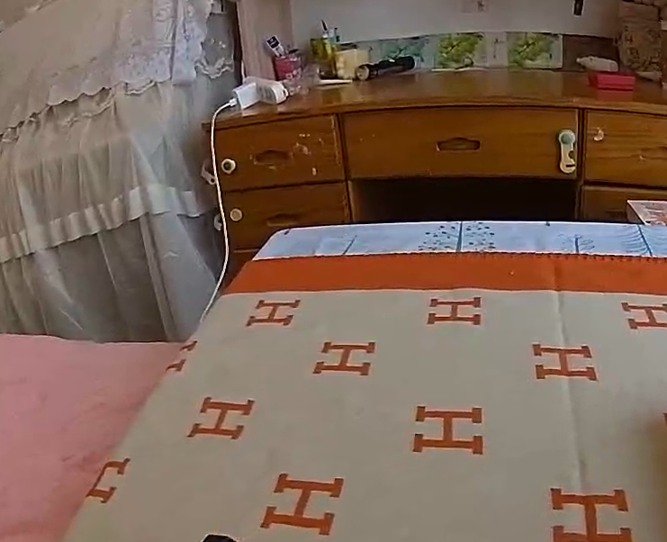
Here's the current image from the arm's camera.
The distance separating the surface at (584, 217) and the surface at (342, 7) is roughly 970 millimetres.
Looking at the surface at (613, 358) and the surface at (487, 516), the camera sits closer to the surface at (487, 516).
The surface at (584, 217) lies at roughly 1080 millimetres from the camera.
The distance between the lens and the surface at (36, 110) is 1406 millimetres.
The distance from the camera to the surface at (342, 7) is 1542 millimetres.
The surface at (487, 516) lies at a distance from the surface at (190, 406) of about 254 millimetres.
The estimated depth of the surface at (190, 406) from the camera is 430 millimetres.
